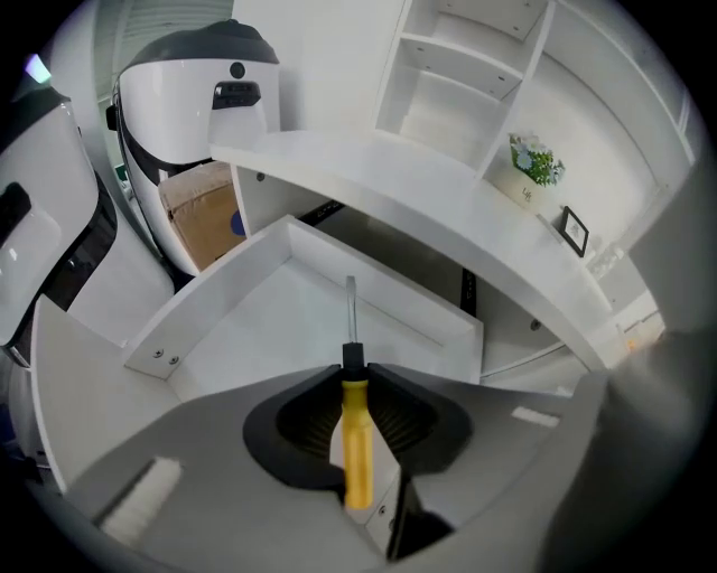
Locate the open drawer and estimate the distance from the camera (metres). 213,318, 0.204 metres
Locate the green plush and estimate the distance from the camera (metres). Not in this picture.
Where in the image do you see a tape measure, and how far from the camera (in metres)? Not in view.
